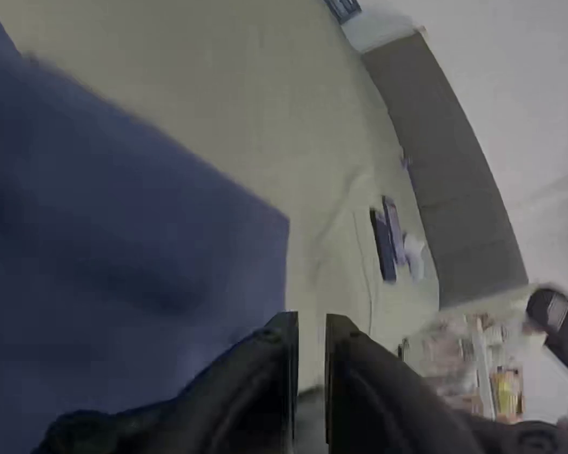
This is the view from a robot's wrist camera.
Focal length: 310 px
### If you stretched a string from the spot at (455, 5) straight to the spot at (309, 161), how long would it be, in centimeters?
131.1

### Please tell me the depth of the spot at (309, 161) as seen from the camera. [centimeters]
39.0

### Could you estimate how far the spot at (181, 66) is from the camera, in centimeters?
21.9

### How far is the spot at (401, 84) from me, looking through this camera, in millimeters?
1047

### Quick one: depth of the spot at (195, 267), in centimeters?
19.0

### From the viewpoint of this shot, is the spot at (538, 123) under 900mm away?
No.

